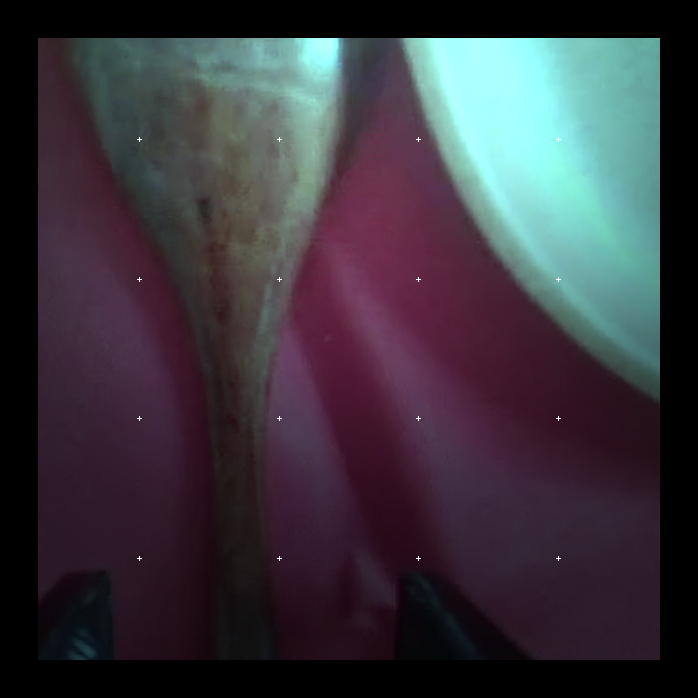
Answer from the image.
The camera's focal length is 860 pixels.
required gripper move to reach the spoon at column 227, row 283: 0.005m left / 0.046m up / 0.015m forward
